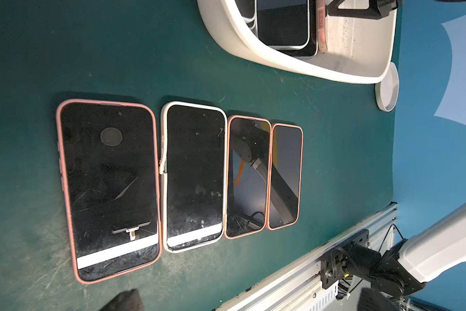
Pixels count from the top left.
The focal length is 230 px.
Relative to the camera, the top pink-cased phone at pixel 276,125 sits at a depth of 33 centimeters.
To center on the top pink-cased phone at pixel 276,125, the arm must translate right.
